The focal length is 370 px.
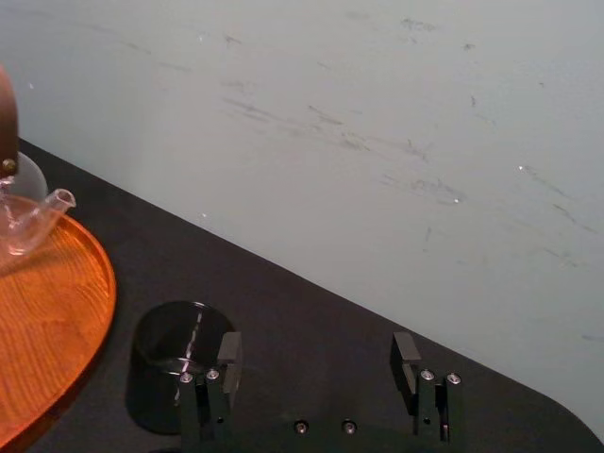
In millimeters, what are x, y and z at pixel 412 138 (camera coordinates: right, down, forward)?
(109, -94, 372)

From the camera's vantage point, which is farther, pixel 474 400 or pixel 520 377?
pixel 520 377

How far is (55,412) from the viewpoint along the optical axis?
0.219 meters

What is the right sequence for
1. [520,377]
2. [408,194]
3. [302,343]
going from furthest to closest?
[520,377]
[408,194]
[302,343]

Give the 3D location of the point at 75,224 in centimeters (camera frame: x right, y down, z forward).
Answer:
(-22.8, -0.8, 36.6)

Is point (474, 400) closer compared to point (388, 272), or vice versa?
point (474, 400)

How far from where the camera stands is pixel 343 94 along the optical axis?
376 millimetres

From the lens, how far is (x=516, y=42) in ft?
1.052

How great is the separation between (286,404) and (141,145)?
0.362m

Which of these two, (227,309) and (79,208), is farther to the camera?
(79,208)

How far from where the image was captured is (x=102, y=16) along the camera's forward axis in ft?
1.416

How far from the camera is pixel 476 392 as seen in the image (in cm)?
37.2

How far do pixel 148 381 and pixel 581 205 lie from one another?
396 millimetres

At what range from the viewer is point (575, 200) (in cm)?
35.0

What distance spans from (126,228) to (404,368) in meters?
0.364

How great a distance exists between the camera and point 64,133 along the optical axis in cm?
50.5

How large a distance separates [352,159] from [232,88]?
154 mm

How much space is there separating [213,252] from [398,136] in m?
0.241

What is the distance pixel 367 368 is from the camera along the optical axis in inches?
13.70

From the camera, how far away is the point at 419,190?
38.8cm

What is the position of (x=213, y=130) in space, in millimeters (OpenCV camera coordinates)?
(-105, -118, 432)

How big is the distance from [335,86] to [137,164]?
27.8 cm

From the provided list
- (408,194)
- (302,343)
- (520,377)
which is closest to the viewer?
(302,343)
